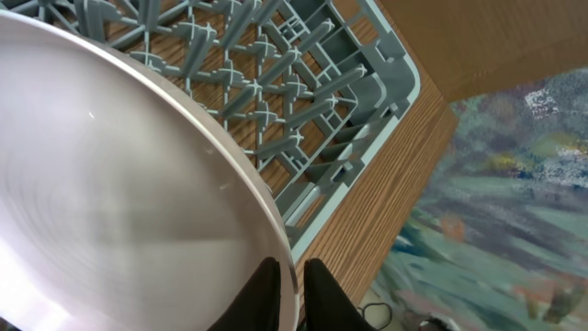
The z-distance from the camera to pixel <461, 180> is sixty-one centimetres.
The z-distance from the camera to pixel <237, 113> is thirty centimetres.
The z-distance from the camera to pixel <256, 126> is thirty-one centimetres.
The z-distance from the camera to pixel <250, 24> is thirty-two centimetres.
